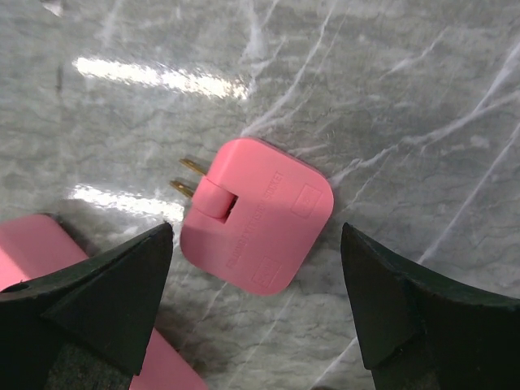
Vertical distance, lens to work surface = 15 cm.
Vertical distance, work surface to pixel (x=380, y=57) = 0 cm.
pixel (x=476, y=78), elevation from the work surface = 0 cm.
